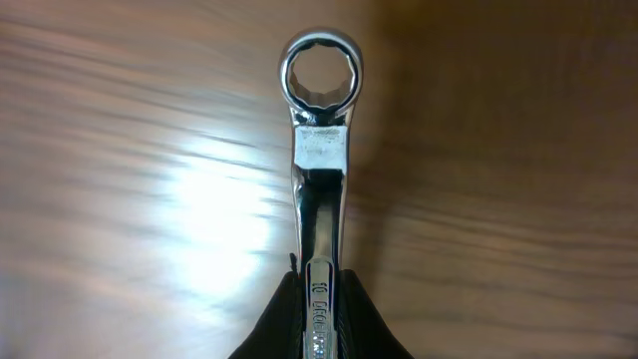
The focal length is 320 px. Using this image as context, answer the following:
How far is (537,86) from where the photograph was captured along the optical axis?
3.70 inches

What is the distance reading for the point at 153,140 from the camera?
0.114m

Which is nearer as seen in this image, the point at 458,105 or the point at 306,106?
the point at 306,106

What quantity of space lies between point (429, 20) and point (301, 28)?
0.036 meters

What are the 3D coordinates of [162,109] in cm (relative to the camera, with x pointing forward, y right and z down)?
(10.9, -5.2, -2.3)

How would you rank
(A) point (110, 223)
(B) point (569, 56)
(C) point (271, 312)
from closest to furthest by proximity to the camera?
(C) point (271, 312)
(B) point (569, 56)
(A) point (110, 223)

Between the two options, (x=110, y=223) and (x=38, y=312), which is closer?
(x=110, y=223)

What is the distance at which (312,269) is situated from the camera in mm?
78

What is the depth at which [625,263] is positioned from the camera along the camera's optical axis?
0.114 metres

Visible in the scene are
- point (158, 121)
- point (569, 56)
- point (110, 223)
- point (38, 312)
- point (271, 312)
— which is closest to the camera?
point (271, 312)

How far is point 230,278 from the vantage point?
0.136 m

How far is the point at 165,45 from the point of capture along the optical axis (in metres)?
0.100

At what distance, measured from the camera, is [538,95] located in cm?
9.5

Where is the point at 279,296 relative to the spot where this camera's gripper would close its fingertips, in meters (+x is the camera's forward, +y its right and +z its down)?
(-0.018, -0.009, -0.007)

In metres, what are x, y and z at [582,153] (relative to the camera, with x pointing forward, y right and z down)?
(0.100, 0.084, -0.008)

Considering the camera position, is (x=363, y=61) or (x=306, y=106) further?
(x=363, y=61)

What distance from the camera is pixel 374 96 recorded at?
10.0 centimetres

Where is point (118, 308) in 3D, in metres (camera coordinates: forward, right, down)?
(0.151, -0.094, 0.062)

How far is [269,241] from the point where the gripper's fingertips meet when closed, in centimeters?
3.8

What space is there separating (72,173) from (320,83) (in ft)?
0.333

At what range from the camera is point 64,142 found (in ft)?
0.388

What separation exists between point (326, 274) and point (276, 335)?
0.067 feet

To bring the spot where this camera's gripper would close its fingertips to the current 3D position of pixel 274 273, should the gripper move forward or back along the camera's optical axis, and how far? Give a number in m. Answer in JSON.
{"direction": "forward", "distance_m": 0.038}

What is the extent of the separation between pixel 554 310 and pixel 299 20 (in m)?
0.142

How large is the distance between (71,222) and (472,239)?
0.160 meters

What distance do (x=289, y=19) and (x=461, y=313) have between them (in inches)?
5.00

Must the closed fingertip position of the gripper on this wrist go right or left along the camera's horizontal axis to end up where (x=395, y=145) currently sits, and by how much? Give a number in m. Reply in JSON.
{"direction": "right", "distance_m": 0.026}
